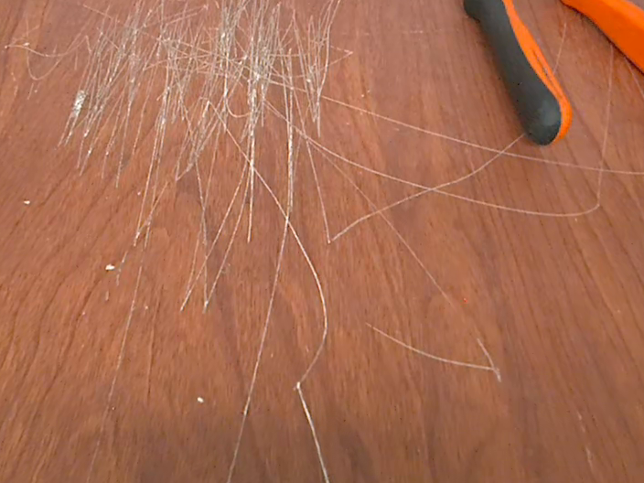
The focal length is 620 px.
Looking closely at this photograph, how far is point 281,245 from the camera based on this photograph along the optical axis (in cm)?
22.6

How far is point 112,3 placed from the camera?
294 mm

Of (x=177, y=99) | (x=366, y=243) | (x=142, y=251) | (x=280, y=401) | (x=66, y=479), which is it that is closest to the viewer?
(x=66, y=479)

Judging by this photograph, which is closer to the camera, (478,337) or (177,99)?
(478,337)

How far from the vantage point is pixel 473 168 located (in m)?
0.268

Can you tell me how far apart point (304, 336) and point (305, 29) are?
0.532 ft

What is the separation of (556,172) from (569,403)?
3.98 inches

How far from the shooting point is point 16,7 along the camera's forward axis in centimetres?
28.0

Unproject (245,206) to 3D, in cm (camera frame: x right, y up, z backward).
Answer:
(-3.1, 1.3, -23.3)

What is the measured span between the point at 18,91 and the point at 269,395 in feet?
0.534

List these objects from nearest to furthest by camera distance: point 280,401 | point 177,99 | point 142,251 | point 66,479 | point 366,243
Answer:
1. point 66,479
2. point 280,401
3. point 142,251
4. point 366,243
5. point 177,99

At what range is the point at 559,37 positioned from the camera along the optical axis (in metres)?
0.342

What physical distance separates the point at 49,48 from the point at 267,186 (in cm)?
12.3

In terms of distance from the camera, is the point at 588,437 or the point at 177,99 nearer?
the point at 588,437

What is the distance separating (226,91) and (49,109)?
0.076 m

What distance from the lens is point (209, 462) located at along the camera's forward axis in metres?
0.177

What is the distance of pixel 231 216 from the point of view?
22.9 centimetres

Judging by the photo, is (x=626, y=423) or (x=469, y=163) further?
(x=469, y=163)

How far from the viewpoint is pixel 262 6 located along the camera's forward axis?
12.28 inches

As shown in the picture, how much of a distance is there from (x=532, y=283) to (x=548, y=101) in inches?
3.17

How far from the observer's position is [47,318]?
0.191 meters

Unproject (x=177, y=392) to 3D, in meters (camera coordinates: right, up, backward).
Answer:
(-0.045, -0.043, -0.187)

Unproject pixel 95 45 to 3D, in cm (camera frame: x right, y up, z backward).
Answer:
(-10.7, 8.6, -27.2)
